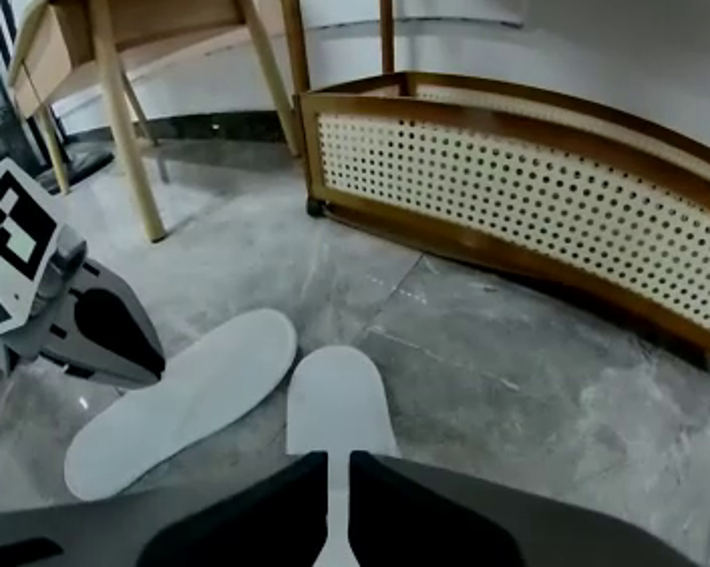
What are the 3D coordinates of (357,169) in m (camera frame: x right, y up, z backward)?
(0.003, 0.150, -0.392)

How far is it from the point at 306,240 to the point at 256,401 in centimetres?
26.3

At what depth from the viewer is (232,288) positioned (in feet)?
1.27

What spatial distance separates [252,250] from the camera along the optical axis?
0.45 meters

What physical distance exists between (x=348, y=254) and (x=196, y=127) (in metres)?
0.97

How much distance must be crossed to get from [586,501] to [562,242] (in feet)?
0.79

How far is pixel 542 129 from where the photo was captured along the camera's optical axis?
23.9 cm

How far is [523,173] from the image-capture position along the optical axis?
0.27 meters

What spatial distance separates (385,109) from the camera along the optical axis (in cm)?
31.8

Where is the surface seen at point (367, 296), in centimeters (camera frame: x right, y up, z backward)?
(1.5, -1.5, -36.4)

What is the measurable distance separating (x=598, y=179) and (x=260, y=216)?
48.6cm

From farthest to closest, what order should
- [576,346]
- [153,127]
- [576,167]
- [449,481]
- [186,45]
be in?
1. [153,127]
2. [186,45]
3. [576,346]
4. [576,167]
5. [449,481]

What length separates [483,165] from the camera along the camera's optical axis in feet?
0.96

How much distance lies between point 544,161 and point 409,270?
0.20 m

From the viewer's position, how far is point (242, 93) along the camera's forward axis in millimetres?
794

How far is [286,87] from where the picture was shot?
0.69 meters

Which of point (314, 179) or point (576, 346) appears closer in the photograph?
point (576, 346)

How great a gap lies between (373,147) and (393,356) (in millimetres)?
245

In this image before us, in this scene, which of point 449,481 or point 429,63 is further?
point 429,63

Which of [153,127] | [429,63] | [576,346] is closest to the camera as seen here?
[576,346]

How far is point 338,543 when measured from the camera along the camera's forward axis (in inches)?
6.83

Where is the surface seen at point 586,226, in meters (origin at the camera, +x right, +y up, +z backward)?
(0.224, 0.059, -0.259)

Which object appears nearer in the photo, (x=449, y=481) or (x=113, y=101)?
(x=449, y=481)
